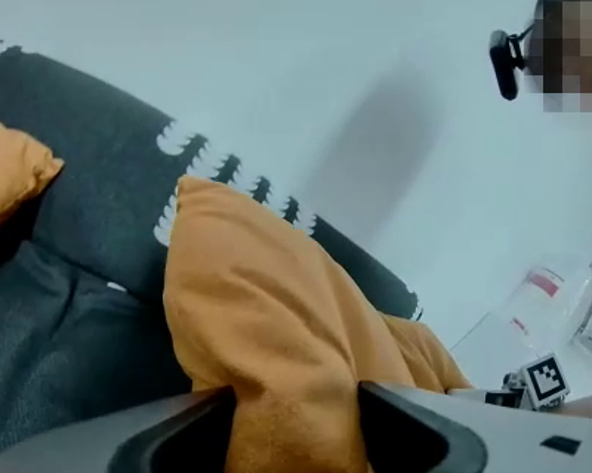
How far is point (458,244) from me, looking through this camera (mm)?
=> 599
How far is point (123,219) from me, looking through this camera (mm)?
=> 299
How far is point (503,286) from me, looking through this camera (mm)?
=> 763
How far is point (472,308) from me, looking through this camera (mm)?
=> 764
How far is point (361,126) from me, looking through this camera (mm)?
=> 422
